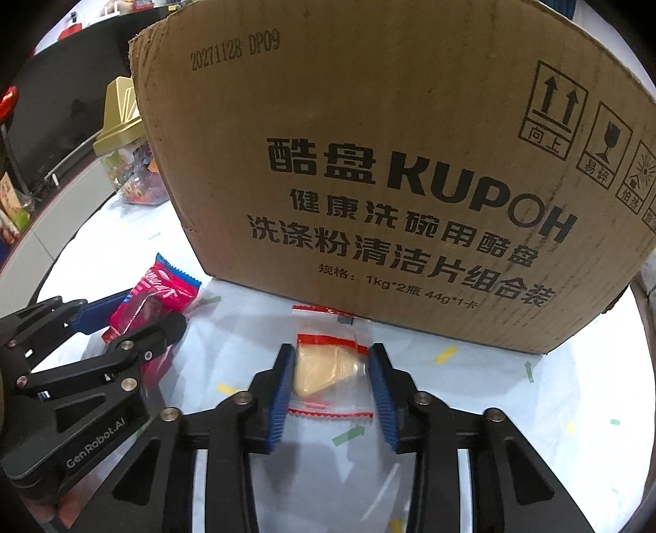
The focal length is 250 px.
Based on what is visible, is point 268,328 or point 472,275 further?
point 268,328

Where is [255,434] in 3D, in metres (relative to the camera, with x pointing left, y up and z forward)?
(0.023, -0.046, 0.064)

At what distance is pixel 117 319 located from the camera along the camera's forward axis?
105 mm

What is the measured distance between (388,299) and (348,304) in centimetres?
2.2

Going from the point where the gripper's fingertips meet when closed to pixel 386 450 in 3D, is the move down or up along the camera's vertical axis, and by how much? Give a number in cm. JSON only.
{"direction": "down", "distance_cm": 4.1}

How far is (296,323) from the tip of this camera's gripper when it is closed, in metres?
0.026

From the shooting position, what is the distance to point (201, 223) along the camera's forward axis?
0.362ft

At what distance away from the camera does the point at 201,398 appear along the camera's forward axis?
0.362ft

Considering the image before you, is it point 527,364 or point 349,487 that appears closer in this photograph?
point 349,487

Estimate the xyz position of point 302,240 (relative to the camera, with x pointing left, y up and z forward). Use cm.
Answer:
(1.2, 1.7, 10.0)

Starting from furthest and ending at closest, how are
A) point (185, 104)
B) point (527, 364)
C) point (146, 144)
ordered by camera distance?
point (146, 144), point (527, 364), point (185, 104)

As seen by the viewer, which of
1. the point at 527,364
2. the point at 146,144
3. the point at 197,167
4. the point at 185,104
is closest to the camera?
the point at 185,104

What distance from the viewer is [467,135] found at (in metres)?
0.049

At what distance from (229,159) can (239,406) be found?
0.084 meters

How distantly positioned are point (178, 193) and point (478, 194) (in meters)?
0.120

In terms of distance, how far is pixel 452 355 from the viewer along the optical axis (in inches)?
4.88

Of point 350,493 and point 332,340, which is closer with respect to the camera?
point 350,493

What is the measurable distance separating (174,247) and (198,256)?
6.6cm

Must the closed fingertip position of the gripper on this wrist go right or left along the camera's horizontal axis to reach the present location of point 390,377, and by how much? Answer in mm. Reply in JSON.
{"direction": "right", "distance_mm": 22}

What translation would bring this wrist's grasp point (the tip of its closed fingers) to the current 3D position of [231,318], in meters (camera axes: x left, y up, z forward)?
(0.060, 0.015, 0.011)

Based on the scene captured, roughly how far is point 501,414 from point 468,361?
0.062m

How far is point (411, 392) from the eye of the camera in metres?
0.082

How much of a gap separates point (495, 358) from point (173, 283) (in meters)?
0.193

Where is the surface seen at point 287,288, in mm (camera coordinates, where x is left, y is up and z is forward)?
(24, -3, 133)

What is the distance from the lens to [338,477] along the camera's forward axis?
0.089m

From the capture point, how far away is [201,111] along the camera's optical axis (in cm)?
6.2

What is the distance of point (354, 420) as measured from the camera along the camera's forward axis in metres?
0.106
